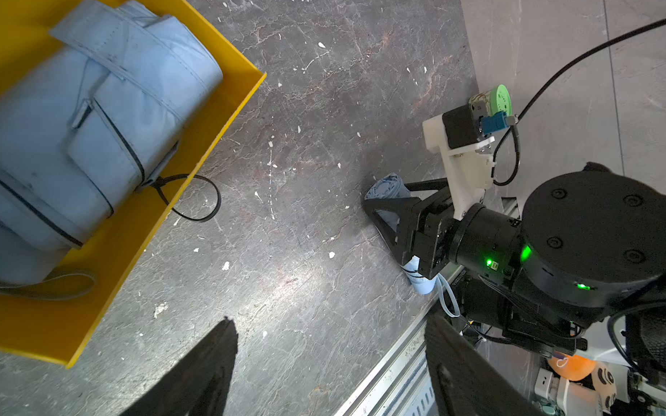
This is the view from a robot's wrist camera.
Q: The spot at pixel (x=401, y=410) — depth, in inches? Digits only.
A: 13.5
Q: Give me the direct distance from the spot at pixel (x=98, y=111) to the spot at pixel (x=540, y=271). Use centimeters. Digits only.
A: 25.1
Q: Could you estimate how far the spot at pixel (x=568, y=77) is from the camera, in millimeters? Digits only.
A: 463
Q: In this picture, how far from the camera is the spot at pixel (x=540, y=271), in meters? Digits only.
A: 0.131
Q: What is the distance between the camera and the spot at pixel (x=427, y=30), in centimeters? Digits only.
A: 40.0
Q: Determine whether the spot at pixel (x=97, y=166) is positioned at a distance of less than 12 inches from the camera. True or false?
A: True
